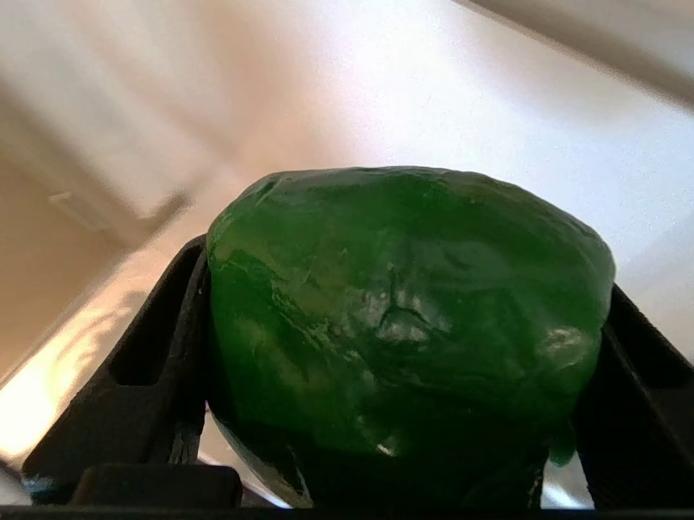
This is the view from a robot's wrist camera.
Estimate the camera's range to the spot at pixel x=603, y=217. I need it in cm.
37.4 centimetres
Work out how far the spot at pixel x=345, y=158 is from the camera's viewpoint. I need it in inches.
17.8 inches
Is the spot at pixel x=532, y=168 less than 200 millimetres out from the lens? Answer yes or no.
no
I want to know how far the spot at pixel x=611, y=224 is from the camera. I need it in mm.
377 millimetres
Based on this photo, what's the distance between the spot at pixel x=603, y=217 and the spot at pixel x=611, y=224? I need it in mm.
10 millimetres
